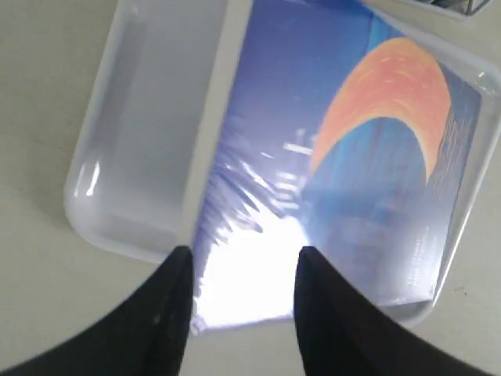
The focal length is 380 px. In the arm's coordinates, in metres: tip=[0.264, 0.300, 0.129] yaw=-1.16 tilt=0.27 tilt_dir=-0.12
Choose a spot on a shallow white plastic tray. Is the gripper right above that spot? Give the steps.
Shallow white plastic tray: at (139, 168)
Where the gripper would land: (216, 195)
Error right in the picture ≈ -0.048 m
Error up in the picture ≈ 0.018 m
Picture right, in the arm's axes = (cos(yaw), sin(yaw)) = (cos(-1.16), sin(-1.16)) = (0.399, -0.917)
Picture up, in the arm's axes = (-sin(yaw), cos(yaw)) = (0.917, 0.399)
Move = error right · picture right + error up · picture up = -0.048 · (0.399, -0.917) + 0.018 · (0.917, 0.399) = (-0.003, 0.051) m
New position = tip + move = (0.264, 0.300) + (-0.003, 0.051) = (0.261, 0.351) m
Length of the move = √((-0.003)² + 0.051²) = 0.051 m
Lined up (within 0.02 m)? 0.051 ≥ 0.02, so no
